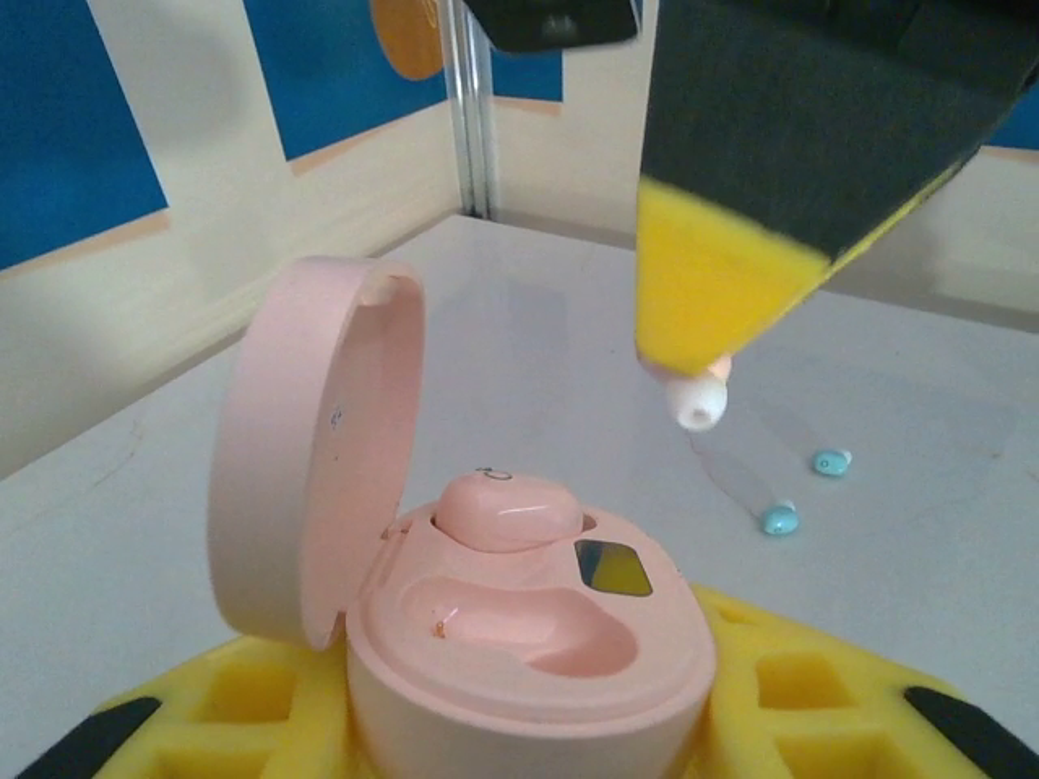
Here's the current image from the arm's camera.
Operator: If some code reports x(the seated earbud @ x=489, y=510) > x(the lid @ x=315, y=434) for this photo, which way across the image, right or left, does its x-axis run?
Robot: right
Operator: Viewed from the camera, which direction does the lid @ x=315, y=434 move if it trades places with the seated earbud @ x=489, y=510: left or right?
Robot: right
